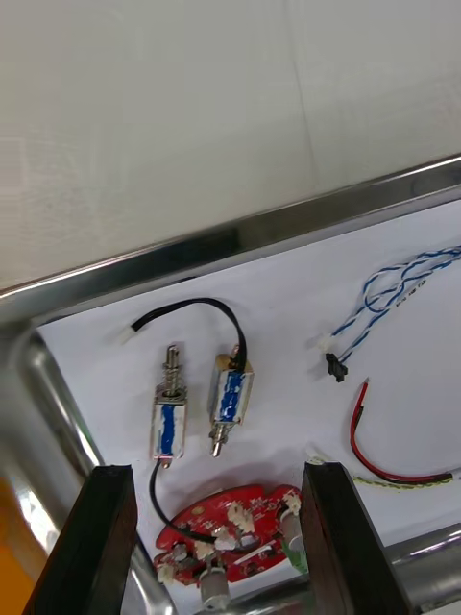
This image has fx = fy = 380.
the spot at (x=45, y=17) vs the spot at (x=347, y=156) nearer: spot at (x=45, y=17)
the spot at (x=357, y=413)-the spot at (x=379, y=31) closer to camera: spot at (x=379, y=31)
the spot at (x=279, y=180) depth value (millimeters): 160
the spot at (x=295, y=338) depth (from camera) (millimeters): 184
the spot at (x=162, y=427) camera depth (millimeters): 172
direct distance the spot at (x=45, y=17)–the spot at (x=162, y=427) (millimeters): 166
